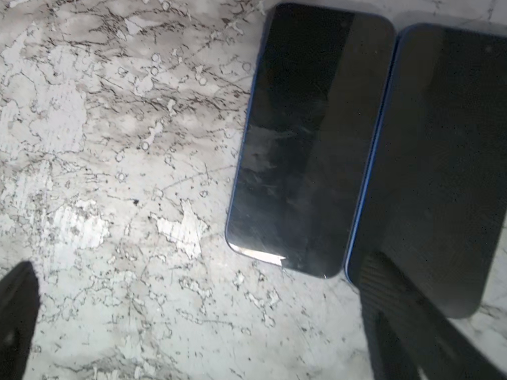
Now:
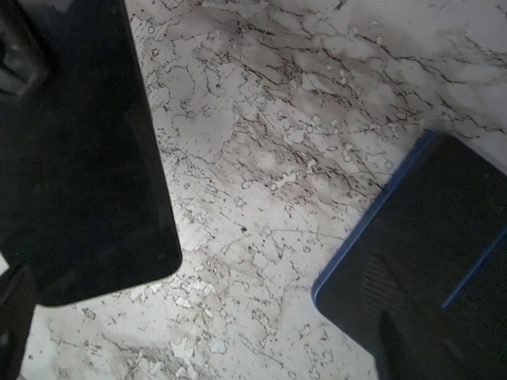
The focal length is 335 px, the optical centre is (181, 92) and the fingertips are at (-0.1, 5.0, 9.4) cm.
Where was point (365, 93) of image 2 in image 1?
[192, 6]
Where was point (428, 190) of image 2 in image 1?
[290, 72]
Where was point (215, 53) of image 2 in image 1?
[40, 44]
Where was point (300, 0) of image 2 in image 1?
out of view
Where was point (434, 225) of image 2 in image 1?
[311, 107]
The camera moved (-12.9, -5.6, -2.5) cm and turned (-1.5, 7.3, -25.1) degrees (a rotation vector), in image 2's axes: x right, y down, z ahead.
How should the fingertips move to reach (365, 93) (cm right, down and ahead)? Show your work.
In image 1: (192, 6)
Lens distortion: small
Corrected for the turn = (192, 6) rotated by (1.5, -7.3, 25.1) degrees = (188, 1)
Parallax in x = 188 - 365 = -177 px
Pixels from centre = 188 - 181 = 7 px
Depth = (focal length * move right - pixels from centre * move ahead) / parallax = (335 * (-12.9) - 7 * (-2.5)) / (-177) = (-4321.5 - (-17.5)) / (-177) = -4304 / (-177) = 24.3 cm
Right of the camera = (x - centre x) * depth / focal length = (365 - 181) * 24.3 / 335 = 13.3 cm
Down from the camera = (y - centre y) * depth / focal length = (93 - 92) * 24.3 / 335 = 0.1 cm
From the fingertips = (right, down, depth) - fingertips = (13.3, 0.1, 24.3) - (-0.1, 5.0, 9.4) = (13.4, -4.9, 14.9) cm
Between the fingers? no
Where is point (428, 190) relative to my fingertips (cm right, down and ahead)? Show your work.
In image 1: (290, 72)
Lens distortion: small
Corrected for the turn = (290, 72) rotated by (1.5, -7.3, 25.1) degrees = (246, 102)
Parallax in x = 246 - 428 = -182 px
Pixels from centre = 246 - 181 = 65 px
Depth = (focal length * move right - pixels from centre * move ahead) / parallax = (335 * (-12.9) - 65 * (-2.5)) / (-182) = (-4321.5 - (-162.5)) / (-182) = -4159 / (-182) = 22.9 cm
Right of the camera ≈ 17.0 cm
Down from the camera ≈ 6.3 cm
From the fingertips = (right, down, depth) - fingertips = (17.0, 6.3, 22.9) - (-0.1, 5.0, 9.4) = (17.1, 1.3, 13.5) cm
Between the fingers? no
